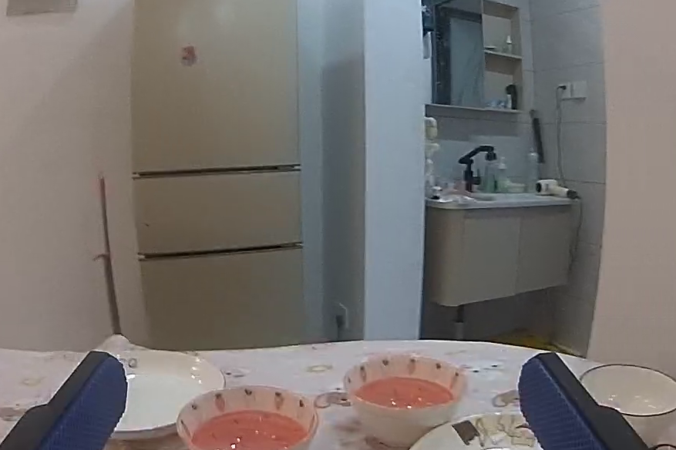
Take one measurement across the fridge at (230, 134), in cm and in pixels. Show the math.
Actual size: about 50.9 cm
Edges: (132, 136), (298, 133)
Size in the image = sqrt((298 - 132)^2 + (136 - 133)^2) = 166 px
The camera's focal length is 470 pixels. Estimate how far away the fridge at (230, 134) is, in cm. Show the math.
Depth = focal length * actual size / size in the image = 470 * 50.9 / 166 = 144.1 cm
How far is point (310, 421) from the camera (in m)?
0.388
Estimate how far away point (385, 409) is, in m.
0.391
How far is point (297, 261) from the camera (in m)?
1.502
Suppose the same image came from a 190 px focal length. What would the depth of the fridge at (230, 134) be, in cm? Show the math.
Depth = focal length * actual size / size in the image = 190 * 50.9 / 166 = 58.3 cm
